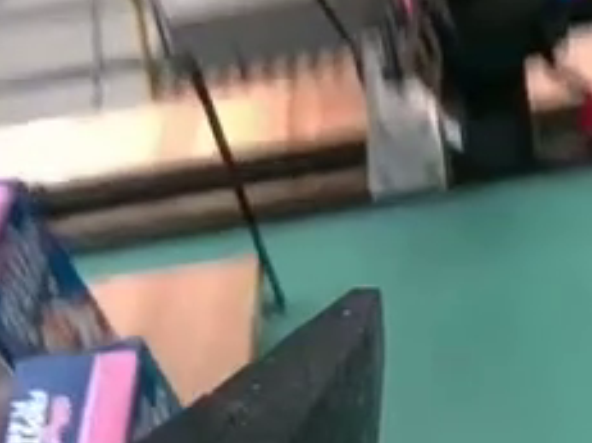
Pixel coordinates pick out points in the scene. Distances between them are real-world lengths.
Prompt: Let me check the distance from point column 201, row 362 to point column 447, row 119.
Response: 8.7 in

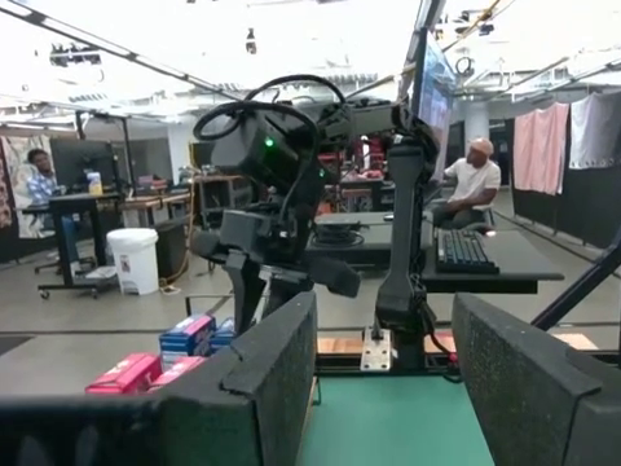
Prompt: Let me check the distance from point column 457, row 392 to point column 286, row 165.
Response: 17.7 in

